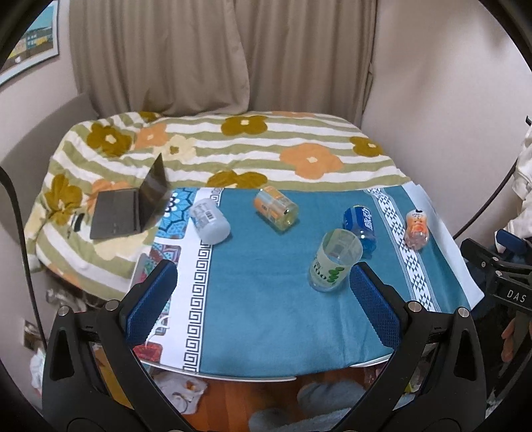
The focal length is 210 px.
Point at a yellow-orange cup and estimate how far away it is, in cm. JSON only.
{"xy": [276, 208], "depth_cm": 38.9}
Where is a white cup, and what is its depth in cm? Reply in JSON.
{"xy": [210, 220], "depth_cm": 35.3}
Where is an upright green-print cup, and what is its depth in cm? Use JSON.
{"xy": [334, 260], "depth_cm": 26.7}
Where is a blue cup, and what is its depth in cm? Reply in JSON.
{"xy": [361, 228], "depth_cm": 34.8}
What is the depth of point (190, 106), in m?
1.275
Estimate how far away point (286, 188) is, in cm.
78.7
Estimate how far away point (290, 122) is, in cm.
113.9
